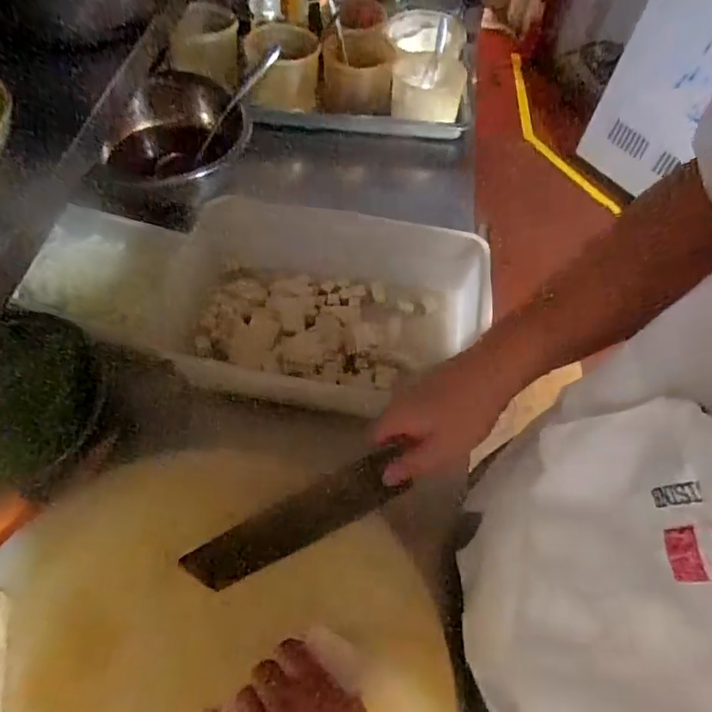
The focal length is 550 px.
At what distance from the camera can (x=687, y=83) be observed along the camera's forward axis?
6.165 ft

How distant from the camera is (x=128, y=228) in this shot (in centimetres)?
77.0

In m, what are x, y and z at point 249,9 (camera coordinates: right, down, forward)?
(-0.198, -0.646, 1.023)

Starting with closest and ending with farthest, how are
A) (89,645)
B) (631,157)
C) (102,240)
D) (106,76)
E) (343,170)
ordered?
(89,645)
(102,240)
(106,76)
(343,170)
(631,157)

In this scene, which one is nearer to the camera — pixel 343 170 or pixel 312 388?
pixel 312 388

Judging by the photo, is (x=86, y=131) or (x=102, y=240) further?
(x=86, y=131)

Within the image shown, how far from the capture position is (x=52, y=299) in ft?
2.35

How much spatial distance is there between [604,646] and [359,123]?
92.8 cm

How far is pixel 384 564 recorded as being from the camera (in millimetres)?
562

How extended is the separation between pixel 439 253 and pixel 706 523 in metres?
0.60

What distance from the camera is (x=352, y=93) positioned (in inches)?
39.14

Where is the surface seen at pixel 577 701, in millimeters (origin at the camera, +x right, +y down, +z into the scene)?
(108, 168, 268)

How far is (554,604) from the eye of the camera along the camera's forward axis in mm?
320

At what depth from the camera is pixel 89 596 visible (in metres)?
0.53

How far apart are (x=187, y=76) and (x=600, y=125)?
1.82 metres

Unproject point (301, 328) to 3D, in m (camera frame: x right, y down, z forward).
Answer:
(-0.072, -0.036, 0.719)

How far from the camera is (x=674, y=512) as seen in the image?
0.25 m

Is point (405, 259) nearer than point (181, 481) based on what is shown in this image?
No

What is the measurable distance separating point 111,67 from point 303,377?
639 mm

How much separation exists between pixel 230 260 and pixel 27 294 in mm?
260

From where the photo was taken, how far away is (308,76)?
942 millimetres

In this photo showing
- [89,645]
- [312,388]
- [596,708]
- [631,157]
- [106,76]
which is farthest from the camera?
[631,157]

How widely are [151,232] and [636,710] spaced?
2.469 feet
